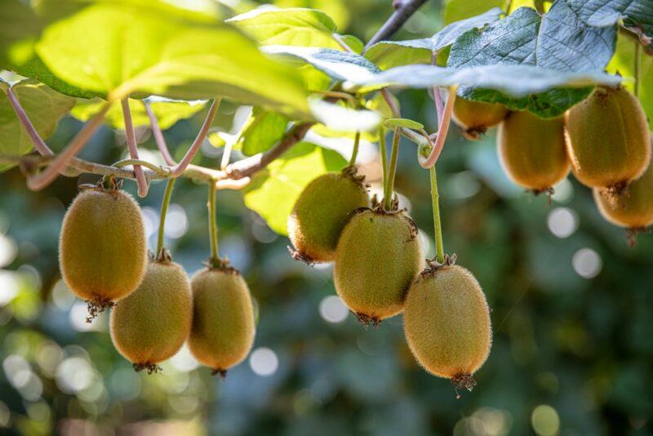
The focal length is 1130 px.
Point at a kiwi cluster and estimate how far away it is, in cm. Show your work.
Position in the image: (151, 288)
Endpoints: (64, 220), (242, 358)
Size in the image = √((242 - 64)² + (358 - 220)²) = 225 px
Real size ≈ 13.3 cm
Distance from the camera = focal length · real size / size in the image = 1130 · 13.3 / 225 = 66.8 cm
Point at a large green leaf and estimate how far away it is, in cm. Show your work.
Position in the image: (537, 51)
Endpoints: (449, 59), (614, 47)
Size in the image = √((614 - 449)² + (59 - 47)²) = 165 px
Real size ≈ 8.9 cm
Distance from the camera = focal length · real size / size in the image = 1130 · 8.9 / 165 = 61.0 cm
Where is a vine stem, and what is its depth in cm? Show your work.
Position in the image: (134, 148)
Endpoints: (123, 99), (144, 196)
Size in the image = √((144 - 123)² + (196 - 99)²) = 99 px
Real size ≈ 5.5 cm
Distance from the camera = focal length · real size / size in the image = 1130 · 5.5 / 99 = 62.8 cm
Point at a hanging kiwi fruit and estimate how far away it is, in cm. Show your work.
Position in the image: (103, 247)
Endpoints: (90, 321), (104, 189)
Size in the image = √((104 - 90)² + (321 - 189)²) = 133 px
Real size ≈ 7.4 cm
Distance from the camera = focal length · real size / size in the image = 1130 · 7.4 / 133 = 62.9 cm
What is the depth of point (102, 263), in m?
0.619
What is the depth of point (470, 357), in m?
0.621
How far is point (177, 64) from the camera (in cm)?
49.8
